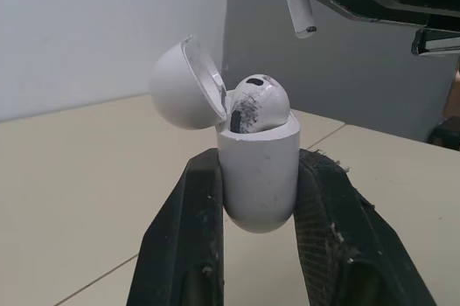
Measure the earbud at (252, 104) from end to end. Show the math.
True size ≈ 1.3 cm
Endpoints: (231, 104), (289, 104)
Size in pixels = 289 − 231 = 58 px
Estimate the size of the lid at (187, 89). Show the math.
True size ≈ 1.9 cm
Endpoints: (168, 51), (206, 127)
Size in pixels = √((206 − 168)² + (127 − 51)²) = 85 px
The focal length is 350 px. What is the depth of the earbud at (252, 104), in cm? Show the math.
Distance = focal length × true size / size in pixels = 350 × 1.3 / 58 = 7.8 cm
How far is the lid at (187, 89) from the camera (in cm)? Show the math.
Distance = focal length × true size / size in pixels = 350 × 1.9 / 85 = 7.8 cm
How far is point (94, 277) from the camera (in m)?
0.256
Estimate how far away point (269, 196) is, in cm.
7.9
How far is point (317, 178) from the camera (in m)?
0.076
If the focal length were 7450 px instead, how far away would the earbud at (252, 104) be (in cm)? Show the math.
Distance = focal length × true size / size in pixels = 7450 × 1.3 / 58 = 167.0 cm
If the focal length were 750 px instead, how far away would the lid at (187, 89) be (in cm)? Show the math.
Distance = focal length × true size / size in pixels = 750 × 1.9 / 85 = 16.8 cm
